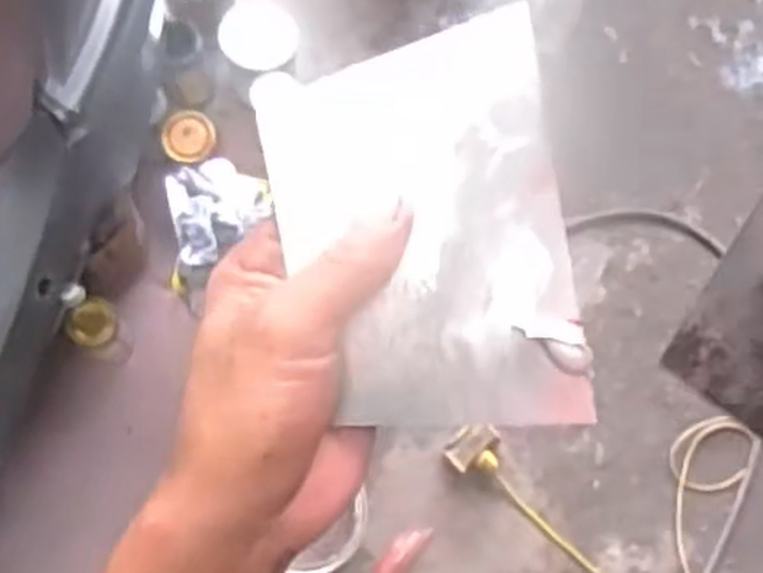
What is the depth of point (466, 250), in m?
0.33
